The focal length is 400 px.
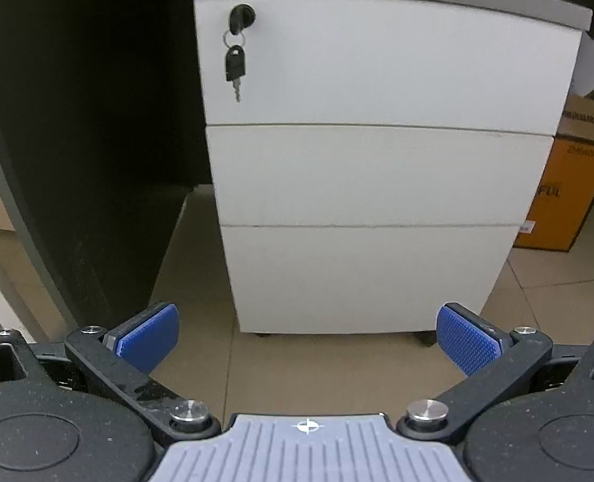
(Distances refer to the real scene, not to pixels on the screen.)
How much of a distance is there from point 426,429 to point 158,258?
0.79 metres

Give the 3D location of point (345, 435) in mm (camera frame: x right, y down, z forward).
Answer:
(8, 32, 60)

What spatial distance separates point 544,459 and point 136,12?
73.4cm

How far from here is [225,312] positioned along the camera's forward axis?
73.6 cm

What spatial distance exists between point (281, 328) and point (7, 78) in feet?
1.70

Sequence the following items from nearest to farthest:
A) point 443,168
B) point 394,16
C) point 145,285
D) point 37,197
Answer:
point 394,16 < point 37,197 < point 443,168 < point 145,285

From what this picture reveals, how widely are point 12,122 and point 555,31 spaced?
21.60 inches

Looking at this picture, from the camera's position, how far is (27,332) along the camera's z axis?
496 millimetres

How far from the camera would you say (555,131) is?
0.38 meters

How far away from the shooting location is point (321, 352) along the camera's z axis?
0.68 metres

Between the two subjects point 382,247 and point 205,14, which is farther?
point 382,247

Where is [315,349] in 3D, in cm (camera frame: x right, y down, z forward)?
(3.1, 18.7, 68.0)

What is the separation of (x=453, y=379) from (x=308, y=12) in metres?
0.60

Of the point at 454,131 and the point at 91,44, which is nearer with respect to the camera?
the point at 454,131

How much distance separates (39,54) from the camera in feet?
1.09

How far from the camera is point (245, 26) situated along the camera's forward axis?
322 mm

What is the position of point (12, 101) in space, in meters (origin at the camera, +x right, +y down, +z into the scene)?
(-0.278, -0.129, 0.302)

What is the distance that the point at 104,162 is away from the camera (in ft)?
1.73

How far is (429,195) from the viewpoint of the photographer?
1.478 feet

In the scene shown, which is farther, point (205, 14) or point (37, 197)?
point (37, 197)

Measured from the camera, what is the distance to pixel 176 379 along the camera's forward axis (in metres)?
0.63

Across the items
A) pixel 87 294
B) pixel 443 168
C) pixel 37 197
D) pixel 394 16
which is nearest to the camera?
pixel 394 16

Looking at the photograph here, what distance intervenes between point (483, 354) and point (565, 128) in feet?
2.54
